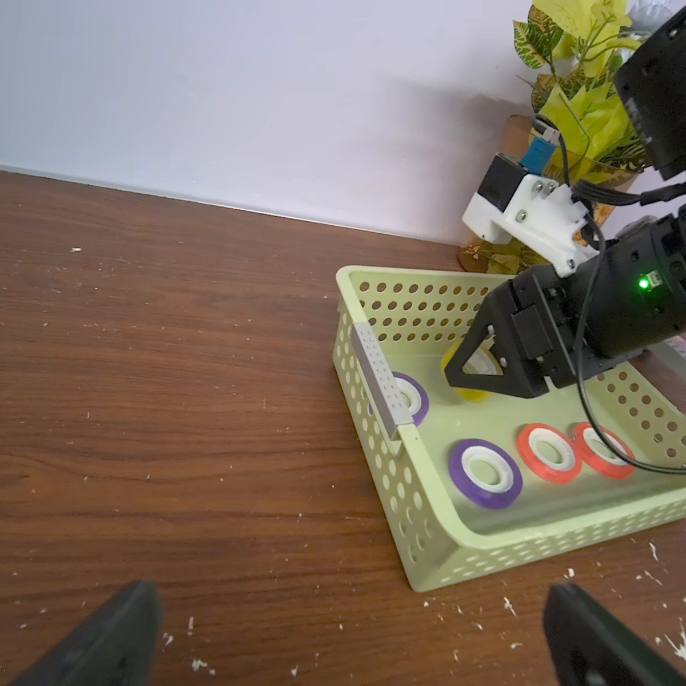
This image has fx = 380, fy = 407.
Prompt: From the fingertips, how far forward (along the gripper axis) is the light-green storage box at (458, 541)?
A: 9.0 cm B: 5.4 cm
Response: B

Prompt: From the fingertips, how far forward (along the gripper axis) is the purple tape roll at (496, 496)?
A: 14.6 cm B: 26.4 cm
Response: A

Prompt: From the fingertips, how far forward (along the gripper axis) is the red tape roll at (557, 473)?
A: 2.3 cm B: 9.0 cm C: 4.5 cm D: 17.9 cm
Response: D

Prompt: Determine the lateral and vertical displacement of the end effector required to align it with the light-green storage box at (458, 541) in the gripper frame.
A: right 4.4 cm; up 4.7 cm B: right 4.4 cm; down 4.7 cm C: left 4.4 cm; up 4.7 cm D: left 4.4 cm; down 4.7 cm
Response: B

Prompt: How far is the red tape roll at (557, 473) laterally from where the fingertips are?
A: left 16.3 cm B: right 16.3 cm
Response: B

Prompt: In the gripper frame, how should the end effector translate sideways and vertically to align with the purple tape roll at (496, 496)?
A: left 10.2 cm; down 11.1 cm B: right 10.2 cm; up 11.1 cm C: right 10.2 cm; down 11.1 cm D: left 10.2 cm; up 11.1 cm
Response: C

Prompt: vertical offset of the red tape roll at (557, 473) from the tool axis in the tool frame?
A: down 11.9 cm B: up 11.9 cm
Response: A

